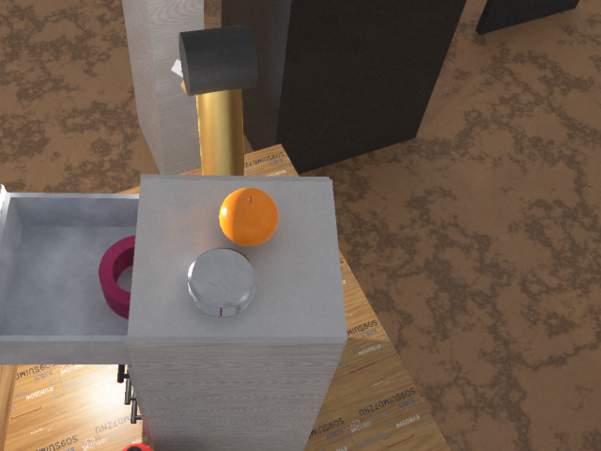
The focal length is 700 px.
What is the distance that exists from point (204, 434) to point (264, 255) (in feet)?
1.37

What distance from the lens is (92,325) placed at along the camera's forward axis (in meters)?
0.96

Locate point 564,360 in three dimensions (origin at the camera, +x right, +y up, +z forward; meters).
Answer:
(0.900, -0.460, 2.446)

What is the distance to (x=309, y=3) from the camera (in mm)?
2023

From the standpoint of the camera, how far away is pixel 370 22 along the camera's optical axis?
7.242 ft

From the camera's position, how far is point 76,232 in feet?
3.41

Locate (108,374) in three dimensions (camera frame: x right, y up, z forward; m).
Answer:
(-0.381, -0.295, 1.374)

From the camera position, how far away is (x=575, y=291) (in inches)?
102.33

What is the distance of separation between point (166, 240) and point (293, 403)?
0.33m

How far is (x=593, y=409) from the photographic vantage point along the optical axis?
7.747 ft

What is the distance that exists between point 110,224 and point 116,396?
18.19 inches

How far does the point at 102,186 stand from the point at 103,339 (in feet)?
6.09

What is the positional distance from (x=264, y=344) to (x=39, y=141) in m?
2.15

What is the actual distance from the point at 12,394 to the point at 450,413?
145.0 centimetres

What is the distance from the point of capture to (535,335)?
2.48m

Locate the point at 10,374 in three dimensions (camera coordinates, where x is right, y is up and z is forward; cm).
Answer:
(-55.4, -28.5, 131.4)

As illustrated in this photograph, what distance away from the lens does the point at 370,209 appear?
8.873 ft

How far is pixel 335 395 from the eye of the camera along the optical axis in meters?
1.40
